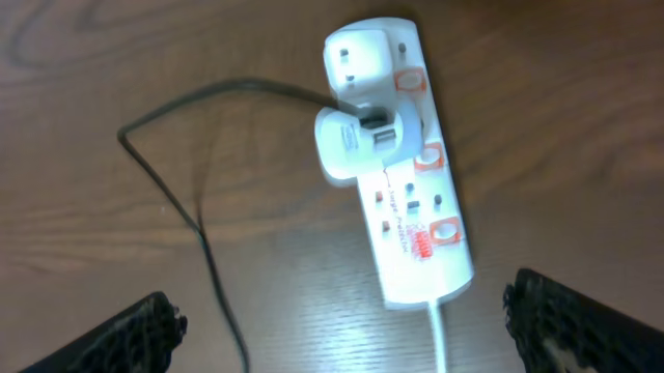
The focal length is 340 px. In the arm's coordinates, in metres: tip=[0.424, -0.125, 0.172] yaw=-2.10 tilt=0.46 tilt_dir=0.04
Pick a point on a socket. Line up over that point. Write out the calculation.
Socket: pixel (410, 202)
Going straight down, the gripper lands at: (385, 224)
Offset right in the picture ≈ 0.017 m
Offset up in the picture ≈ 0.017 m
Picture right, in the arm's axes = (cos(yaw), sin(yaw)) = (cos(-2.10), sin(-2.10)) = (-0.505, -0.863)
Picture up, in the arm's axes = (-sin(yaw), cos(yaw)) = (0.863, -0.505)
Move = offset right × picture right + offset up × picture up = 0.017 × (-0.505, -0.863) + 0.017 × (0.863, -0.505) = (0.006, -0.023) m
Target = tip + move = (0.424, -0.125) + (0.006, -0.023) = (0.430, -0.148) m
Length of the move = √(0.006² + (-0.023)²) = 0.024 m
Lined up before moving (within 0.02 m)? 0.024 ≥ 0.02, so no
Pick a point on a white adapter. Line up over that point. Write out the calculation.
White adapter: pixel (363, 146)
Going straight down, the gripper lands at: (385, 224)
Offset right in the picture ≈ -0.011 m
Offset up in the picture ≈ 0.055 m
Picture right, in the arm's axes = (cos(yaw), sin(yaw)) = (cos(-2.10), sin(-2.10)) = (-0.505, -0.863)
Picture up, in the arm's axes = (-sin(yaw), cos(yaw)) = (0.863, -0.505)
Move = offset right × picture right + offset up × picture up = -0.011 × (-0.505, -0.863) + 0.055 × (0.863, -0.505) = (0.053, -0.018) m
Target = tip + move = (0.424, -0.125) + (0.053, -0.018) = (0.477, -0.143) m
Length of the move = √(0.053² + (-0.018)²) = 0.056 m
Lined up before moving (within 0.02 m)? 0.056 ≥ 0.02, so no
